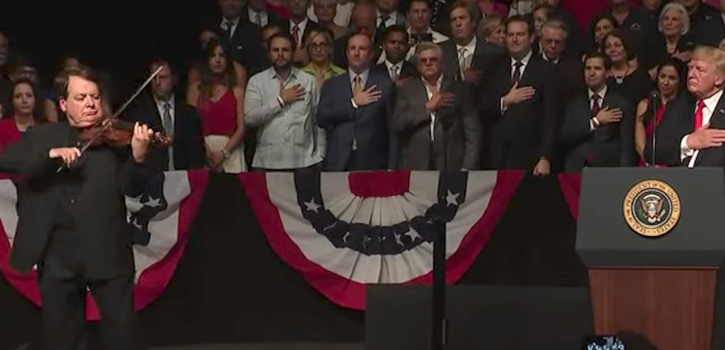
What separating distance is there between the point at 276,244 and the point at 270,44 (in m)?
1.54

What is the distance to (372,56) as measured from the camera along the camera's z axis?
43.4 feet

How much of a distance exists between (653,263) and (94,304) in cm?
442

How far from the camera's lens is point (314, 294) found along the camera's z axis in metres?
12.9

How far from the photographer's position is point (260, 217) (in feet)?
41.7

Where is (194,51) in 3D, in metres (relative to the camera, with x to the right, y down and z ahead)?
(-1.44, -1.06, 15.63)

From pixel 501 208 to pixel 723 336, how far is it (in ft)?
9.42

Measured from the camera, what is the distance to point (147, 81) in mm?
9698

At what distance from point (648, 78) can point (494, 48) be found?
3.81ft

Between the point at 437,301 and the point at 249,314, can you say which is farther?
the point at 249,314

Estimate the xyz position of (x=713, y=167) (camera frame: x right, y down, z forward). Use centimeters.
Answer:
(181, -4, 940)

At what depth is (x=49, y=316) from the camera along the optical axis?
30.7 feet

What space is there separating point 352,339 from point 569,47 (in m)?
2.78

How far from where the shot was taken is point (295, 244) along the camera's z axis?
502 inches

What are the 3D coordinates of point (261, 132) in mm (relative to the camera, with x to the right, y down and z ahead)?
(-734, -307, 13302)

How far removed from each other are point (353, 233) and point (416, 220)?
45cm

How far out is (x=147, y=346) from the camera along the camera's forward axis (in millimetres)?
12610

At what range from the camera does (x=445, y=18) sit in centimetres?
1426

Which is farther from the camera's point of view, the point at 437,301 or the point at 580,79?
the point at 580,79

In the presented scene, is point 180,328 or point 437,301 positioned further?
point 180,328

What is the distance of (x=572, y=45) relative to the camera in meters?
13.8
